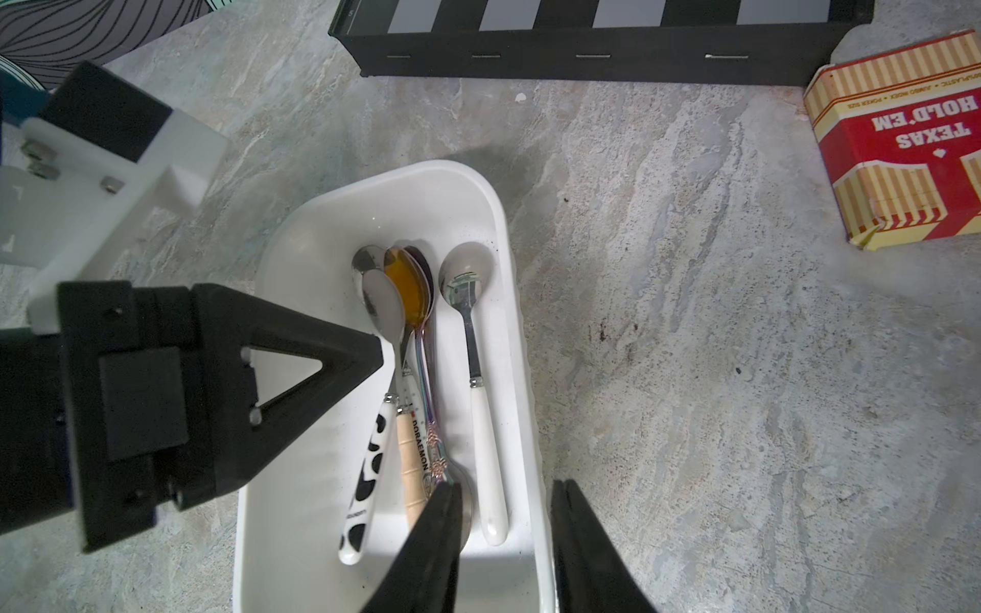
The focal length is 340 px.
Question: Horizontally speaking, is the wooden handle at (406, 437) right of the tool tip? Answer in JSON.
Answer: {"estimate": false}

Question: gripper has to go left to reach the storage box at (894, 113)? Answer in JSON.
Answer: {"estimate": false}

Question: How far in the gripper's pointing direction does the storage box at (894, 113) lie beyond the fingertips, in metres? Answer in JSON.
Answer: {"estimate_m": 0.134}

